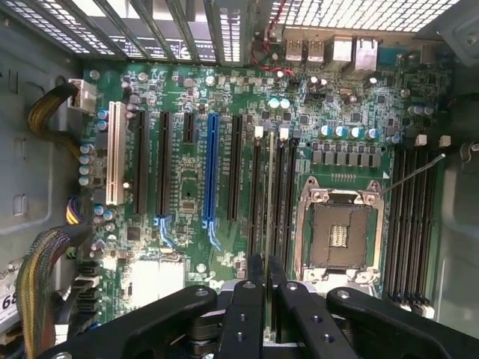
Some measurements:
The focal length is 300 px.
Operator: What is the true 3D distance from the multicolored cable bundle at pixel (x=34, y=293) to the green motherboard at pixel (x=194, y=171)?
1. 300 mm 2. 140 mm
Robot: 2
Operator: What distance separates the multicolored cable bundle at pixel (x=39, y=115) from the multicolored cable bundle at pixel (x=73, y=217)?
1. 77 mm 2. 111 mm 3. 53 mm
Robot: 1
